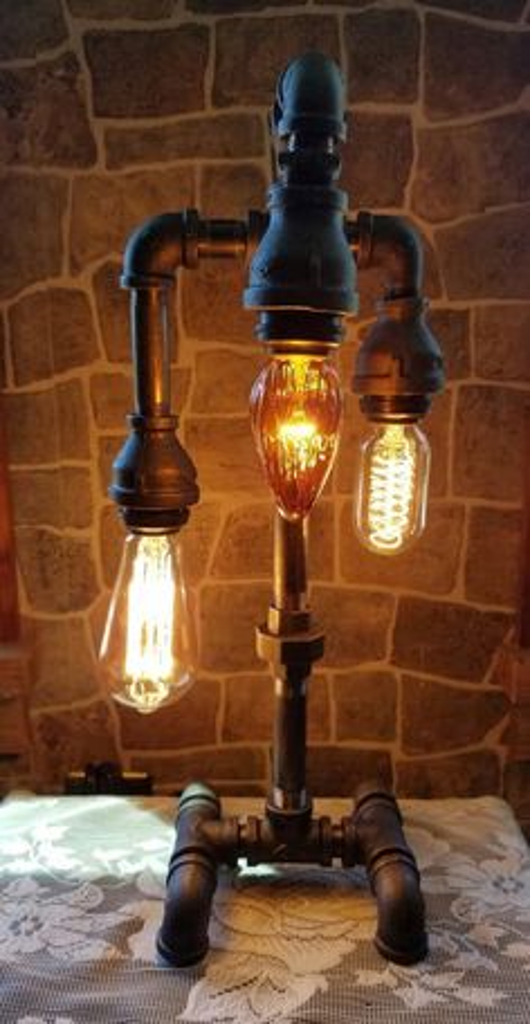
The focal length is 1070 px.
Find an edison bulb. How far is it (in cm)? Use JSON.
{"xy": [149, 625], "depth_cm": 66.9}
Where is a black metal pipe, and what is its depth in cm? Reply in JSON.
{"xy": [189, 881], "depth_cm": 66.0}
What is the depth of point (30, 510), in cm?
84.5
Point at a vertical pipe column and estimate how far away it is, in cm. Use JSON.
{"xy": [290, 665], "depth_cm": 66.9}
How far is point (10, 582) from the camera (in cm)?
86.6
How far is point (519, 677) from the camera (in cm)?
84.9
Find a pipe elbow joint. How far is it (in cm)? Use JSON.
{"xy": [398, 910], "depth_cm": 64.2}
